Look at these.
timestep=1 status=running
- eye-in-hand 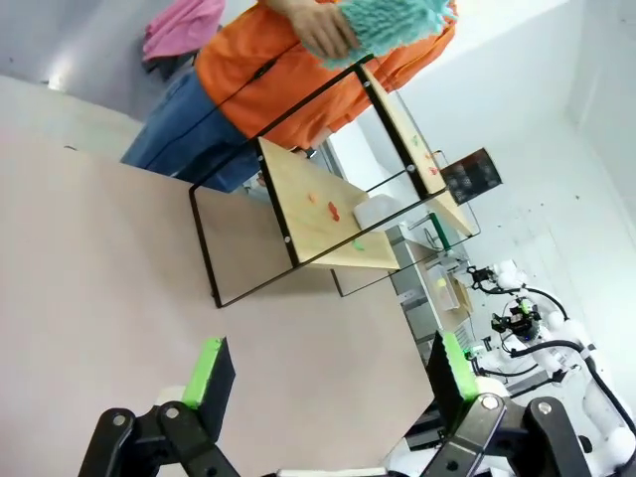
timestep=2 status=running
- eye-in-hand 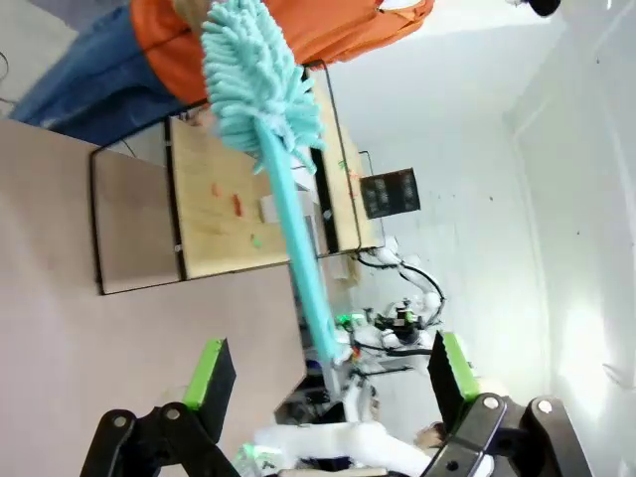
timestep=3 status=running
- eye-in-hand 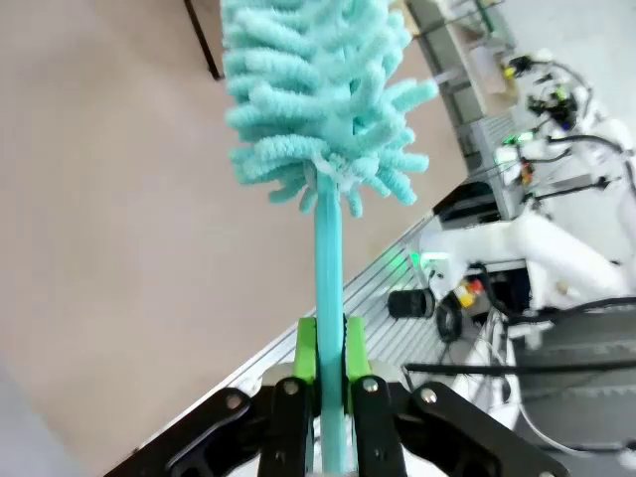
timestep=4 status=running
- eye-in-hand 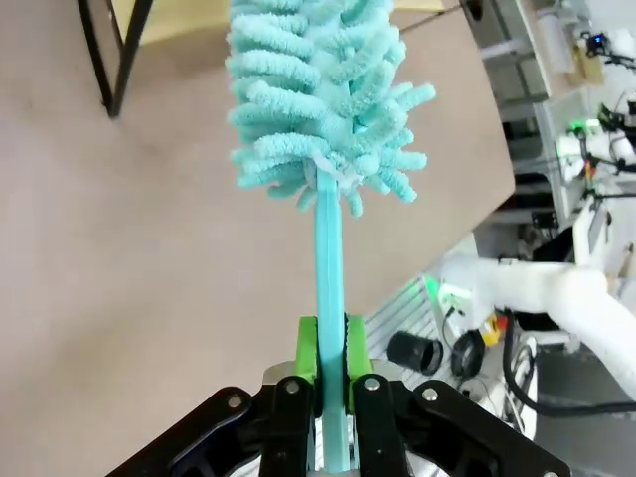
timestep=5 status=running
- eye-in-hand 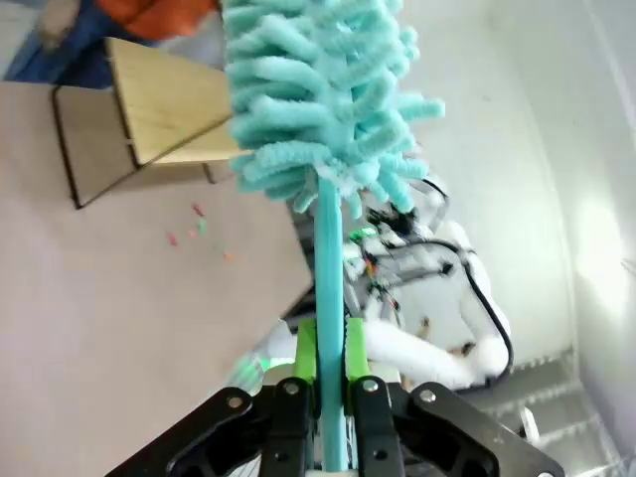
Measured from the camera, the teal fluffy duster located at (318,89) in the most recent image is 0.1 meters away.
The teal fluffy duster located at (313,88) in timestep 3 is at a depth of 0.1 meters.
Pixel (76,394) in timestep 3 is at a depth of 0.3 meters.
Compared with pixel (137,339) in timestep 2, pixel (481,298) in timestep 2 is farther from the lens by 3.3 meters.
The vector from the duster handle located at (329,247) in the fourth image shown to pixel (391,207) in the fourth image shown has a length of 0.5 meters.
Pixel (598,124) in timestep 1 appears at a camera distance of 2.8 meters.
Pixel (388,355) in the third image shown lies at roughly 1.0 meters from the camera.
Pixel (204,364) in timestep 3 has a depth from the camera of 0.4 meters.
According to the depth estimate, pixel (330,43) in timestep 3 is 0.1 meters from the camera.
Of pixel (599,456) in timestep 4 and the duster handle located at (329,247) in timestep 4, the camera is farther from pixel (599,456) in timestep 4.
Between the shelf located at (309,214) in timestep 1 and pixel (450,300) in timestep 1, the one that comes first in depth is the shelf located at (309,214) in timestep 1.
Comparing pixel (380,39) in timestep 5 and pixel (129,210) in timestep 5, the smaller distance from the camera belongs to pixel (380,39) in timestep 5.
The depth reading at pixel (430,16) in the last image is 3.5 meters.
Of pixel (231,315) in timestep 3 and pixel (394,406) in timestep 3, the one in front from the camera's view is pixel (394,406) in timestep 3.
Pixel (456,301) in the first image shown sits 2.5 meters from the camera.
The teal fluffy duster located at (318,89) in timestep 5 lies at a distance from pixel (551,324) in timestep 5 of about 4.6 meters.
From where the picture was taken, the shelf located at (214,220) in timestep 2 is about 0.5 meters away.
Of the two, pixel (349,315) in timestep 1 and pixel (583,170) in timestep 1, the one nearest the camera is pixel (349,315) in timestep 1.
